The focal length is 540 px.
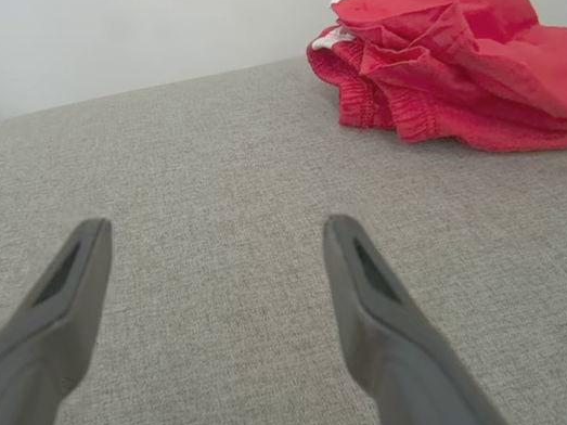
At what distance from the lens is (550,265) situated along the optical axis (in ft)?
0.71

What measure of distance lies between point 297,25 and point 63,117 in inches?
11.05

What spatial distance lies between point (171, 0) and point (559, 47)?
354 millimetres

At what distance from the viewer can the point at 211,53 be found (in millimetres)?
542

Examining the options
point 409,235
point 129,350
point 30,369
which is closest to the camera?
point 30,369

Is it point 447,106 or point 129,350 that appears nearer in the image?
point 129,350

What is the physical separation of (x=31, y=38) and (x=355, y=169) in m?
0.39

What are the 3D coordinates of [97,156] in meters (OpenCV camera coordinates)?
(-0.109, -0.033, 0.302)

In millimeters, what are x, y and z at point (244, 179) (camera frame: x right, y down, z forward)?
(-20, -17, 270)

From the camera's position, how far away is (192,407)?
176 mm

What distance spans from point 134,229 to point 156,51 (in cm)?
33.8

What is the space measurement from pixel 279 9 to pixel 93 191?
1.118 feet

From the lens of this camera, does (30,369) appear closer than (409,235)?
Yes

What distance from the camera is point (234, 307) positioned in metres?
0.20

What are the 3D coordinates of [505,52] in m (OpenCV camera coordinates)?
(0.099, -0.072, 0.243)

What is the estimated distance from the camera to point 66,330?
0.08 metres

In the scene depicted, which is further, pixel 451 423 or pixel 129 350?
pixel 129 350

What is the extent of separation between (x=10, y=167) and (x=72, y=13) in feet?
0.82

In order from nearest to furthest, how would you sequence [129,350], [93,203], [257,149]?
[129,350], [93,203], [257,149]

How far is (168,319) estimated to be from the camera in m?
0.20

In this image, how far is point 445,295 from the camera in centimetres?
20.6

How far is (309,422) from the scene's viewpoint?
17.1cm

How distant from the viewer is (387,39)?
26.0cm
